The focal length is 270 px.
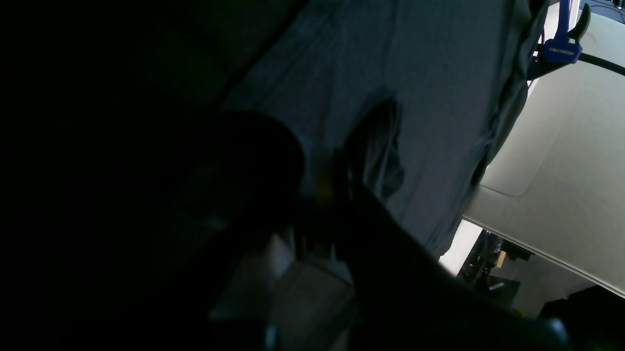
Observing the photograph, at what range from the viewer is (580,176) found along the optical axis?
688 mm

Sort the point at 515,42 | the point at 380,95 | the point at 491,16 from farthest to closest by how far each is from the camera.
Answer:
the point at 515,42, the point at 491,16, the point at 380,95

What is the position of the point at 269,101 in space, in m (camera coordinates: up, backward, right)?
(0.039, -0.134, -0.024)

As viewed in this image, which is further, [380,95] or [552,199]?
[552,199]

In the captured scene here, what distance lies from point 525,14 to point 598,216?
600 millimetres

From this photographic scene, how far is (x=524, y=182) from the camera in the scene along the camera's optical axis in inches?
28.43

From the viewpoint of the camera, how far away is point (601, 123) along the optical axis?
70.1 centimetres

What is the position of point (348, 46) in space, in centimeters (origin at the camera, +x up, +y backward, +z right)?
(8.0, -16.0, 1.8)

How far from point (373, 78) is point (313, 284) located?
0.165 meters

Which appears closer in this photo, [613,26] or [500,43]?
[500,43]

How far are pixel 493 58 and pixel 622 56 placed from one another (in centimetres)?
74.7

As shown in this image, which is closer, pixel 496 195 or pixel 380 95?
pixel 380 95

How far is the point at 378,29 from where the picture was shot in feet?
0.565

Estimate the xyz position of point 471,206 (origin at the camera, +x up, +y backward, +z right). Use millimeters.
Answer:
(-81, -747, 433)

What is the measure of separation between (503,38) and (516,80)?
0.169 m

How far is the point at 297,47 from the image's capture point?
134 mm

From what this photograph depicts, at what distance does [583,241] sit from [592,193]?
12.7 centimetres

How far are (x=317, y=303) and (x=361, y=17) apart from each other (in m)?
0.219

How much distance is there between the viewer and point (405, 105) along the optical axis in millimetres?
238

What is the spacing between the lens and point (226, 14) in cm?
10.6

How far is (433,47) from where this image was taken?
0.762ft

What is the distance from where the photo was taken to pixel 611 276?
24.75 inches

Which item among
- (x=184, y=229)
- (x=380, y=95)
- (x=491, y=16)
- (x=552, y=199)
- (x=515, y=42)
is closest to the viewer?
(x=184, y=229)
